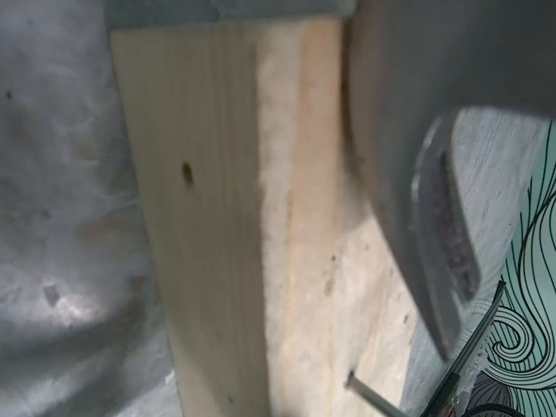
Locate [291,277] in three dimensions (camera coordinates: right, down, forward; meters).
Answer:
(0.002, 0.012, 0.066)

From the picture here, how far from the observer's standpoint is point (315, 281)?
72 mm

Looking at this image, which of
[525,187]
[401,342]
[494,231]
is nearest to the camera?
[401,342]

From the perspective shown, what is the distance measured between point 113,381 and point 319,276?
0.061 m

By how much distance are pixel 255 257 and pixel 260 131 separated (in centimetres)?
1.9

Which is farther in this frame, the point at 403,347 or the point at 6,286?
the point at 403,347

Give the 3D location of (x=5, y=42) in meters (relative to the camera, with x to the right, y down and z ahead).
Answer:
(-0.045, -0.026, 0.060)

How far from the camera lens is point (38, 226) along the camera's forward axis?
6.9 centimetres

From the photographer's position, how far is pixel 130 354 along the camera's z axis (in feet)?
0.305

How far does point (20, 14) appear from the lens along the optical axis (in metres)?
0.061

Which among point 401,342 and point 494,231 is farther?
point 494,231

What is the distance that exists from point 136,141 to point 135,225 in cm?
1.9

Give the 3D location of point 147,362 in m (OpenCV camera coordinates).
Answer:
(-0.036, 0.040, 0.098)

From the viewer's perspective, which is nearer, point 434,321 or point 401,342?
point 434,321

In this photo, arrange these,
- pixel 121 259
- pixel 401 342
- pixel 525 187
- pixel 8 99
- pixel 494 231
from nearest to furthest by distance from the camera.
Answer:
1. pixel 8 99
2. pixel 121 259
3. pixel 401 342
4. pixel 494 231
5. pixel 525 187

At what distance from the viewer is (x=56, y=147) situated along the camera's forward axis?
0.227 ft

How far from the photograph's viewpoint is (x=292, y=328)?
2.79 inches

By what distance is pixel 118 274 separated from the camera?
0.085 m

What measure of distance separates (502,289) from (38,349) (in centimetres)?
70.3

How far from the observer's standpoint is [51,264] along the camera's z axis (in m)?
0.073

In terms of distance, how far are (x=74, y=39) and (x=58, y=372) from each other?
6.6 cm

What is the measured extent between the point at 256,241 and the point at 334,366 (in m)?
0.048

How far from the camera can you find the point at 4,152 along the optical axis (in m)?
0.063
